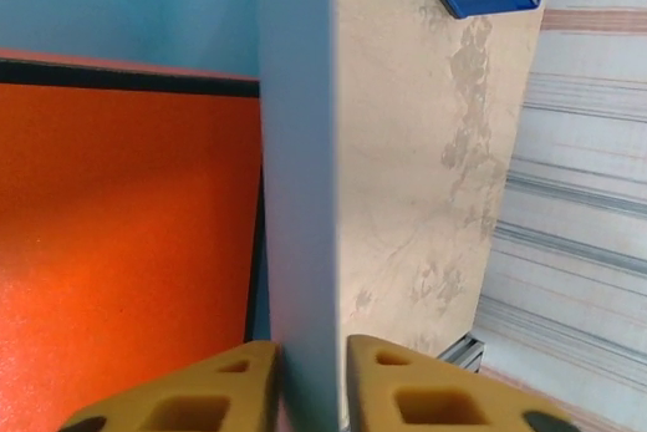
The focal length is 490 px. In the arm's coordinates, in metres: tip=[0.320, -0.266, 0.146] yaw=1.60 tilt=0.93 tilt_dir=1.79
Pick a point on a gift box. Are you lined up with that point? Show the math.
Gift box: at (74, 259)
Spot straight below the gripper: (137, 271)
Error right in the image ≈ -0.016 m
Error up in the image ≈ 0.009 m
Image right, in the arm's axes = (cos(yaw), sin(yaw)) = (cos(1.60), sin(1.60)) = (-0.029, 1.000)
Image up, in the arm's axes = (-sin(yaw), cos(yaw)) = (-1.000, -0.029)
Move = error right × image right + error up × image up = -0.016 × (-0.029, 1.000) + 0.009 × (-1.000, -0.029) = (-0.009, -0.016) m
Goal = tip + move = (0.320, -0.266) + (-0.009, -0.016) = (0.311, -0.282) m
Distance to move = √((-0.009)² + (-0.016)²) = 0.018 m
Lined up (within 0.02 m)? 0.018 < 0.02, so yes
